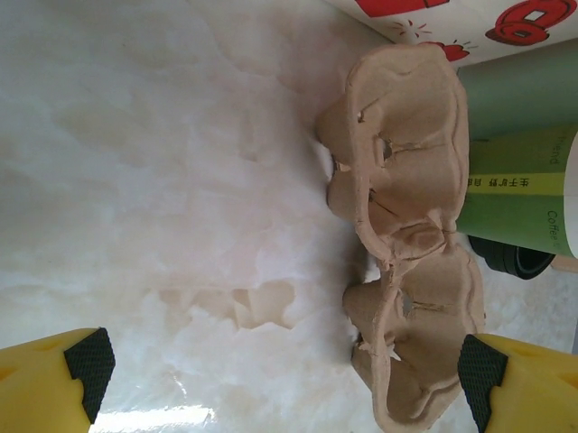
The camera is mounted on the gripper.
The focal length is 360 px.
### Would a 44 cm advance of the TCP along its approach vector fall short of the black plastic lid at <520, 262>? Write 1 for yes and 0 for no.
0

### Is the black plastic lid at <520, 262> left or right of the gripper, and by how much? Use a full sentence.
I need to move sideways to line up with the black plastic lid at <520, 262>, and the move is 19.4 cm to the right.

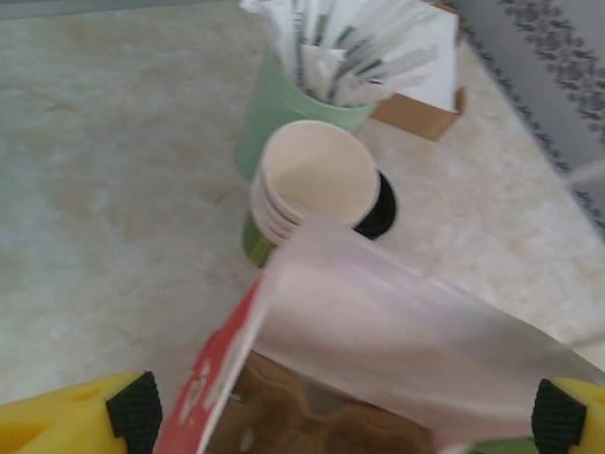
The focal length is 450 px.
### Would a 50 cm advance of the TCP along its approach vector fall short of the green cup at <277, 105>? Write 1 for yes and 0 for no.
0

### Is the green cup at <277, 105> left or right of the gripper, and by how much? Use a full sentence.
I need to move sideways to line up with the green cup at <277, 105>, and the move is 5.7 cm to the left.

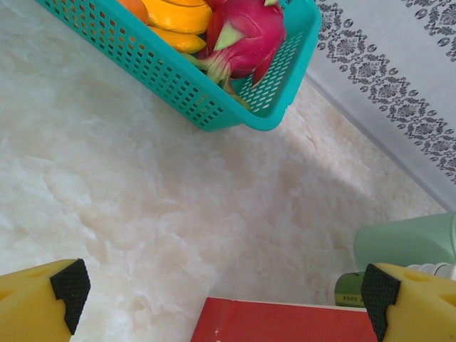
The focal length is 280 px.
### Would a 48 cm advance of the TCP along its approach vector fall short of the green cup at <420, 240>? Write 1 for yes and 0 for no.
0

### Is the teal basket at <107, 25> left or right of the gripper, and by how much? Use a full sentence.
I need to move sideways to line up with the teal basket at <107, 25>, and the move is 11.2 cm to the left.

